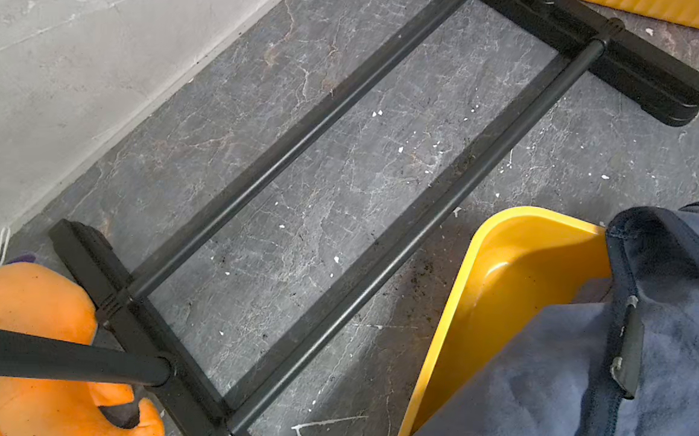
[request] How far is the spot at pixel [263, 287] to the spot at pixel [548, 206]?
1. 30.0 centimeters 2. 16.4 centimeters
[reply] 1. 30.0 centimeters
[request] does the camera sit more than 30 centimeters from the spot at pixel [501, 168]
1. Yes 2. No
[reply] 1. Yes
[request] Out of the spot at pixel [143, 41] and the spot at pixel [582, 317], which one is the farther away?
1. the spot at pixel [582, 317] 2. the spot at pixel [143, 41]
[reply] 2. the spot at pixel [143, 41]
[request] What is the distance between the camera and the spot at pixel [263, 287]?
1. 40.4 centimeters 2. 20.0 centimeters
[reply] 1. 40.4 centimeters
